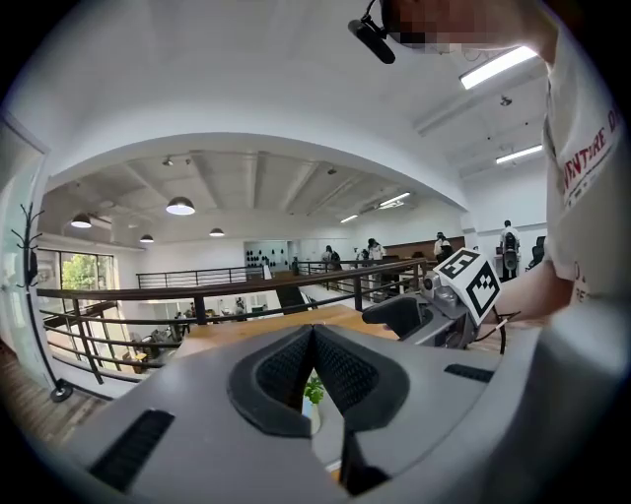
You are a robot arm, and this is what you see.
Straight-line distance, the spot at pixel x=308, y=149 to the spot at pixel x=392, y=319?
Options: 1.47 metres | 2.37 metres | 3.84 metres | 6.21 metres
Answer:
1.47 metres
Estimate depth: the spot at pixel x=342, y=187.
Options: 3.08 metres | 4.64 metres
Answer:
4.64 metres
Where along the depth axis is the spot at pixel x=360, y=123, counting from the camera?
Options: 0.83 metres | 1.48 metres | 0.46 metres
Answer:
1.48 metres
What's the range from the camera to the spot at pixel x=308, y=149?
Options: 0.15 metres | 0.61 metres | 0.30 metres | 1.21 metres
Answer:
1.21 metres
